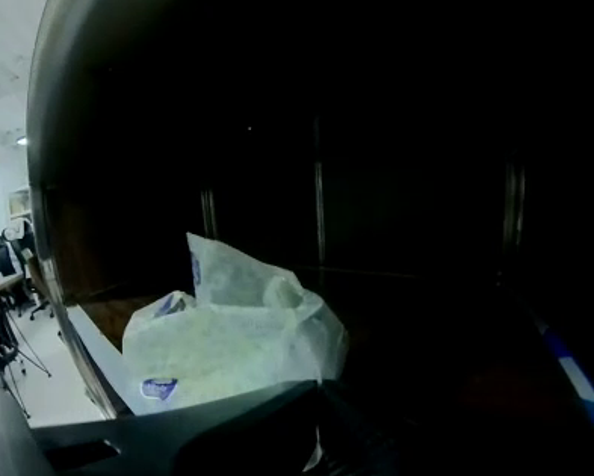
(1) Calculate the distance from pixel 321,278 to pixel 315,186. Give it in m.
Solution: 0.181 metres
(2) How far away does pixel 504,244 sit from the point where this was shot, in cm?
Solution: 27.2 centimetres
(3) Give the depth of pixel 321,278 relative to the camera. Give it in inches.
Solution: 16.7 inches
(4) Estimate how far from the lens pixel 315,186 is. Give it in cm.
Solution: 44.7 centimetres
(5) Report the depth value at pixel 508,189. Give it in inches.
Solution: 10.5 inches
